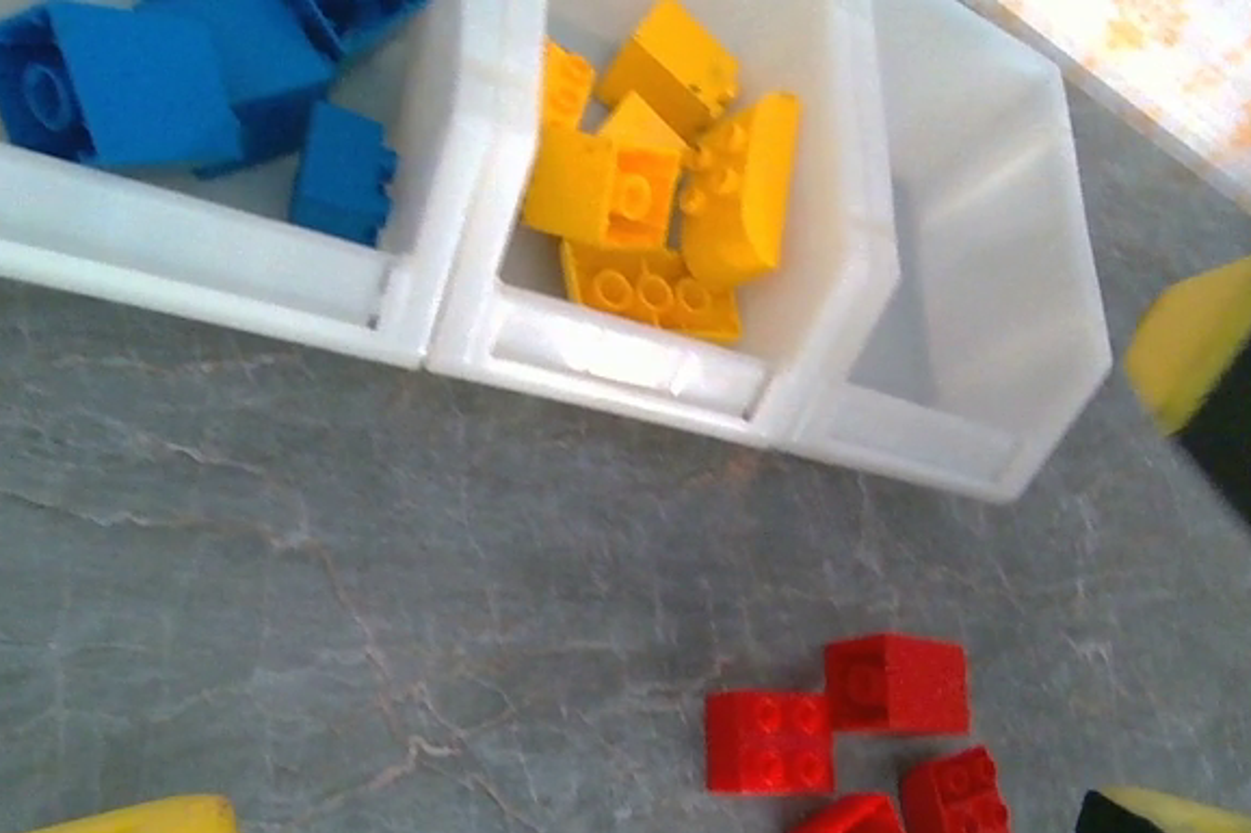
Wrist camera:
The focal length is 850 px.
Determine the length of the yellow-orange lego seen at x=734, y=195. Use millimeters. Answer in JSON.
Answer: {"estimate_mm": 58}
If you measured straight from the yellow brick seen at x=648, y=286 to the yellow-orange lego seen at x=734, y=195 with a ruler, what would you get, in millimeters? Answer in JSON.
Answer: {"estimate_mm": 41}
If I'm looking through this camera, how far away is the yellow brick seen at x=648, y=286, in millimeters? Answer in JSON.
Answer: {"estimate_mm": 290}
